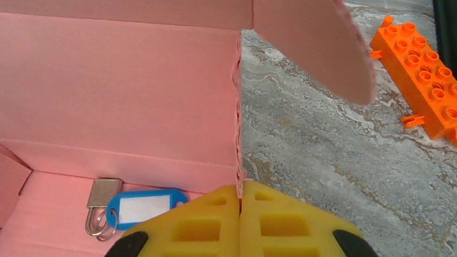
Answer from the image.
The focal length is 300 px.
If the blue key tag at 145,208 is handed over to where the orange toy brick at 426,84 sits, which way does it travel in the image, right or left?
A. right
B. left

A. right

Viewing this photo on a small screen that starts at the top and scrolls down, which of the orange toy brick at 426,84 or the small metal padlock at 100,197 comes into view last?
A. the orange toy brick
B. the small metal padlock

B. the small metal padlock

Quick one, camera's view: which side of the orange toy brick at 426,84 is closer to the gripper, right or left?
A. right
B. left

B. left

